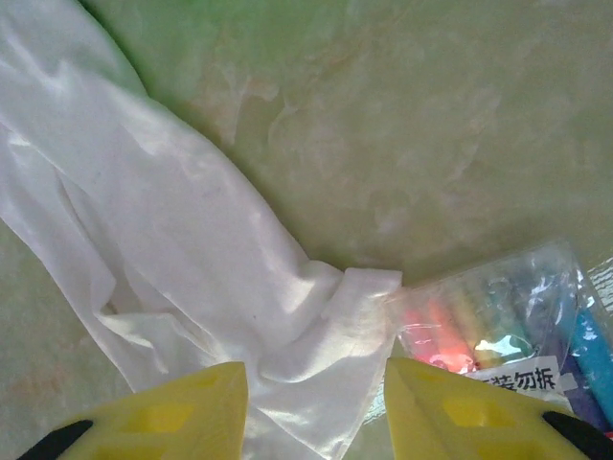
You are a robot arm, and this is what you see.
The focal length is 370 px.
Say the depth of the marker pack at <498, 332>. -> about 19.2 centimeters
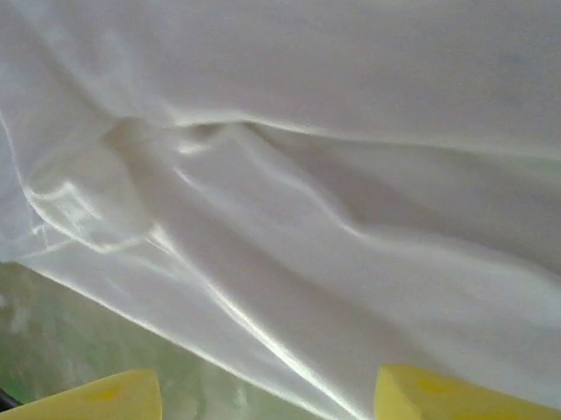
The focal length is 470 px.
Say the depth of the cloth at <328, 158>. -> about 13.3 centimeters
